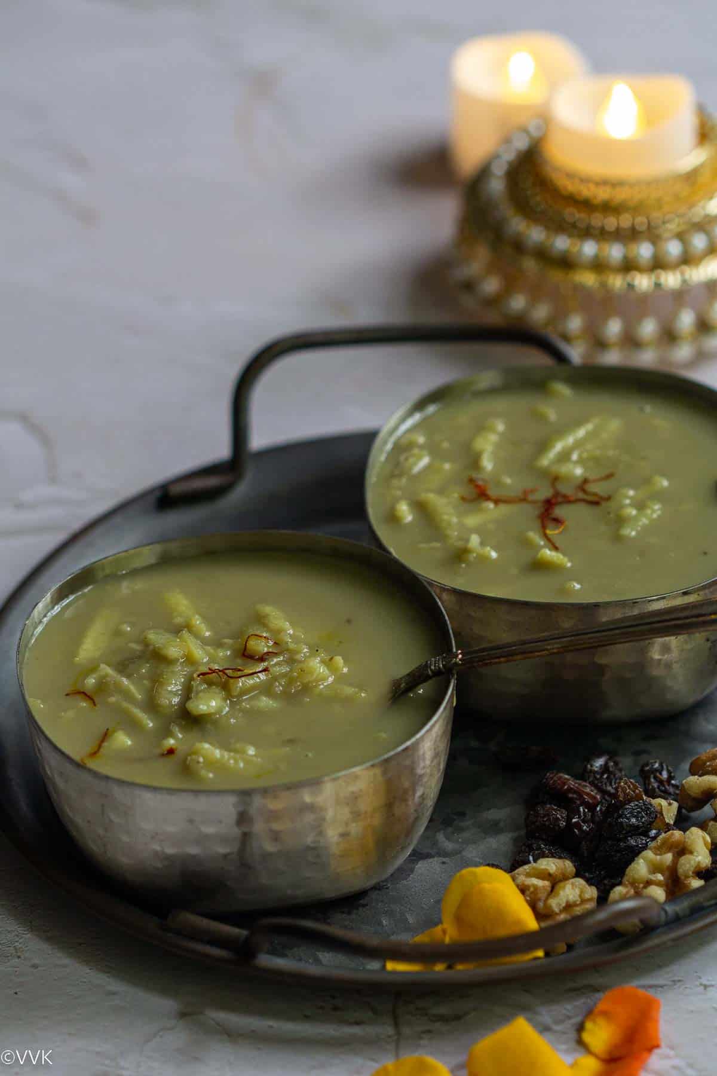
the tray handle @ (427, 951) long side	12.7 centimetres
the tray handle @ (427, 951) z distance from camera	47.9 centimetres
physical length of the creamy yellow pudding @ (229, 672)	10.7 centimetres
the metal bowl @ (262, 818) breadth	9.5 centimetres
the walnut half @ (555, 892) grip opening	1.8 centimetres
